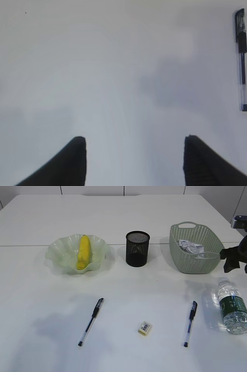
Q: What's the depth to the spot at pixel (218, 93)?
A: 31.9 cm
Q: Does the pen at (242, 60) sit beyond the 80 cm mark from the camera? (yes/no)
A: no
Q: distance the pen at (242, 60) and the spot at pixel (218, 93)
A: 5.9 cm
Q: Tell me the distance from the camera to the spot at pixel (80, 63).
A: 33.5 cm
